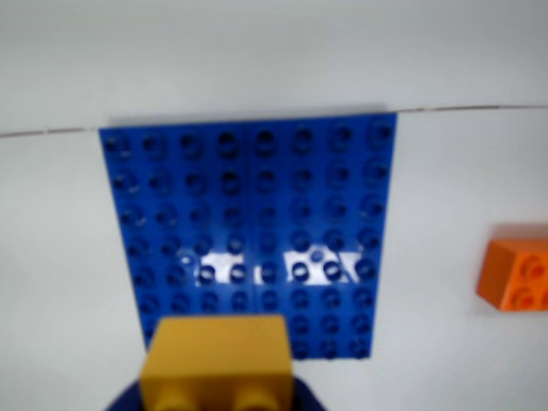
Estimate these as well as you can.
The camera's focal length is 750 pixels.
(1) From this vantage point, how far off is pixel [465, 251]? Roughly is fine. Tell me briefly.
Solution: 31 cm.
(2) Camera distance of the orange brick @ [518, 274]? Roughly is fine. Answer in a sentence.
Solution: It's 29 cm away.
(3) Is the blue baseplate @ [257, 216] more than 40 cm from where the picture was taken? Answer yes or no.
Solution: No
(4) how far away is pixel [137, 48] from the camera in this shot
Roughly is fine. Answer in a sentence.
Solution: The camera is 27 cm from pixel [137, 48].
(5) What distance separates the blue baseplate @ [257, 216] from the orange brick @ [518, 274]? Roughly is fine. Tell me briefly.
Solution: Just about 10 cm.
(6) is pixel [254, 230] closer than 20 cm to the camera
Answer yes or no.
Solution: No
